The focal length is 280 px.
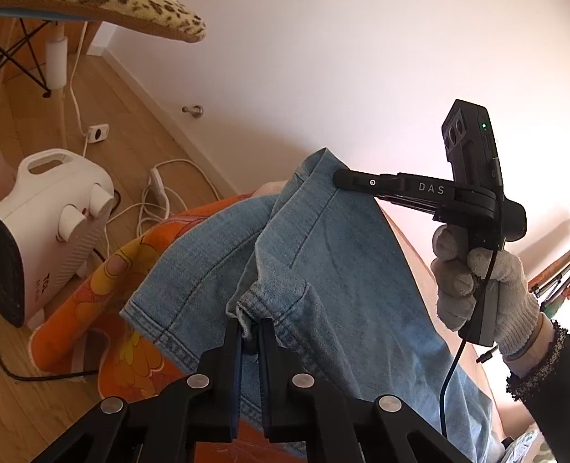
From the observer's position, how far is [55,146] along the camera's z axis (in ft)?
1.72

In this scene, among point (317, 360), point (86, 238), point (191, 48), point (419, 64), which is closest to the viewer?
point (317, 360)

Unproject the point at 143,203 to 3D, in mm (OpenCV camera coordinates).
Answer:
(-339, -75, 616)

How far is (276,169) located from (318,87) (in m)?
0.27

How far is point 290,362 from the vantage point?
0.09m

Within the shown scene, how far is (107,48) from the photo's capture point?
939mm

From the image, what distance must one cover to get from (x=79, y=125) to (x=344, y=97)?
73.4 centimetres

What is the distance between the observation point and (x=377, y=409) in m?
0.06

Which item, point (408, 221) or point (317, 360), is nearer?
point (317, 360)

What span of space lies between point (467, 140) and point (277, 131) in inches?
25.95

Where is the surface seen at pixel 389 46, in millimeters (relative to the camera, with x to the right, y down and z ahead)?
(291, -489, 586)

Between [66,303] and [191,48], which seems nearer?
[66,303]

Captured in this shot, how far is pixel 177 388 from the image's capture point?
0.06 meters

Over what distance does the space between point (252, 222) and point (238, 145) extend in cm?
71.1

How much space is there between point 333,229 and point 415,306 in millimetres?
107

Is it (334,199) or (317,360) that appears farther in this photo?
(334,199)

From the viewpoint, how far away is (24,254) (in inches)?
7.15

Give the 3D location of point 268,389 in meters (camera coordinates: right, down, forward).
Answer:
(-0.004, 0.047, 0.074)

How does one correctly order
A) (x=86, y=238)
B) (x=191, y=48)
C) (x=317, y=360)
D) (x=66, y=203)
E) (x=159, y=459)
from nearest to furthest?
(x=159, y=459), (x=317, y=360), (x=66, y=203), (x=86, y=238), (x=191, y=48)

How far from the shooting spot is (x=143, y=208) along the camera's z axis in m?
0.61

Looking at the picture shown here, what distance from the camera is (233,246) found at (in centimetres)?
17.2

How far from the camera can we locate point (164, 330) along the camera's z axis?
0.14 metres

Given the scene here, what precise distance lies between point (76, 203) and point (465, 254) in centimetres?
39.6
